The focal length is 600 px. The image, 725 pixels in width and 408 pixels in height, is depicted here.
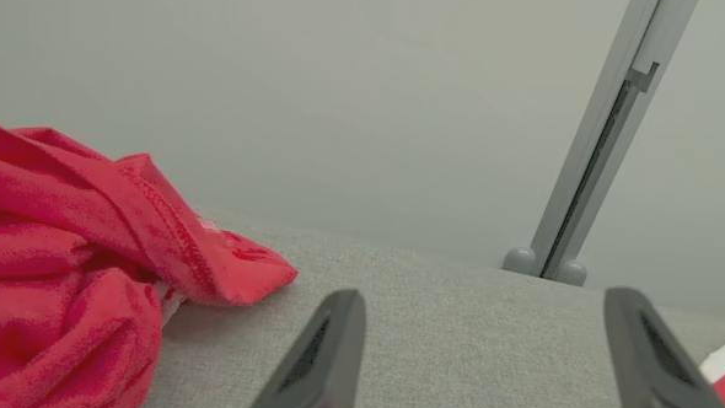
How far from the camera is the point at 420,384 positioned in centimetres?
27.4

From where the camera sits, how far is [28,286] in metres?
0.196

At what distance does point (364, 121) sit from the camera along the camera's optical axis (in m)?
0.692

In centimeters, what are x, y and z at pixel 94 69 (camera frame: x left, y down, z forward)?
(26.5, -13.3, 69.4)

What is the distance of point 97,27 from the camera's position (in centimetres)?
67.5

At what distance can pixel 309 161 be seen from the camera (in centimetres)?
71.8

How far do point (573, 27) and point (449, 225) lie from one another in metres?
0.267

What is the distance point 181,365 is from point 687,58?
0.613m

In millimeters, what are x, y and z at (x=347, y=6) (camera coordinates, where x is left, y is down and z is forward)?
(12, -196, 645)

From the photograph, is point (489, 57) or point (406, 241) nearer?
point (489, 57)

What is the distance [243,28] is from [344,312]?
0.605 metres

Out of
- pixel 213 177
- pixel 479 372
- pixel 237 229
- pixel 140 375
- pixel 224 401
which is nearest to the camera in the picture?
pixel 140 375

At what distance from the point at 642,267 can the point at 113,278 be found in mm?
696

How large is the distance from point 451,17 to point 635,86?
8.72 inches

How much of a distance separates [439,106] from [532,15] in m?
0.137

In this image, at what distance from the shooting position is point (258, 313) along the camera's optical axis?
30.4cm

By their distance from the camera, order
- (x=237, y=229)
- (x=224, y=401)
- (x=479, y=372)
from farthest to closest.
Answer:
(x=237, y=229) → (x=479, y=372) → (x=224, y=401)

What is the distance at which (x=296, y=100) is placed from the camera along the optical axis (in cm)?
68.8

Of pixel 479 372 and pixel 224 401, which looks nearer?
pixel 224 401

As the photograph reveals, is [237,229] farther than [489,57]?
No

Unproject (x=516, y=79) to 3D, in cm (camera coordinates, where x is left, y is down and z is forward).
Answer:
(-16.8, -13.7, 65.8)

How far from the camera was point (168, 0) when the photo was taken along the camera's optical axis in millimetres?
658

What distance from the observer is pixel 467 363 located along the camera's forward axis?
0.969 ft
